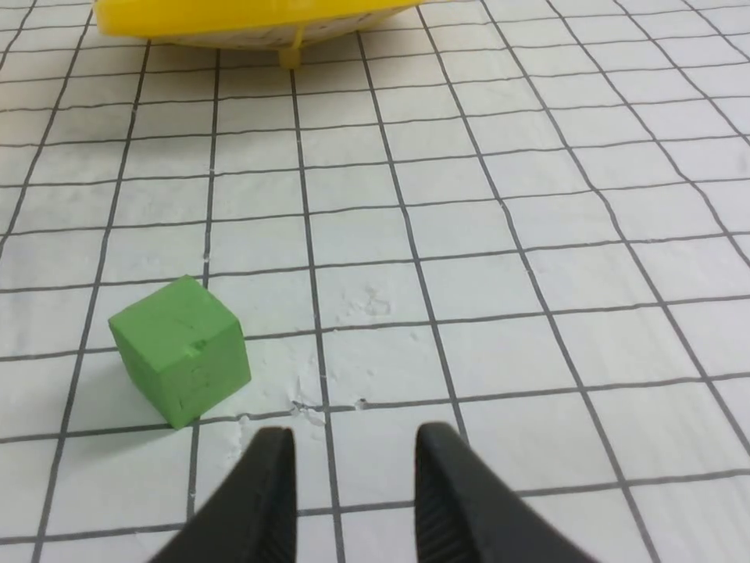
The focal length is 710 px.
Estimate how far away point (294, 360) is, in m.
0.260
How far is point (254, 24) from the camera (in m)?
0.332
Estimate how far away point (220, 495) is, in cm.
9.0
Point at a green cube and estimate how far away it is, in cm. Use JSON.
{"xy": [180, 362], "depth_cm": 21.5}
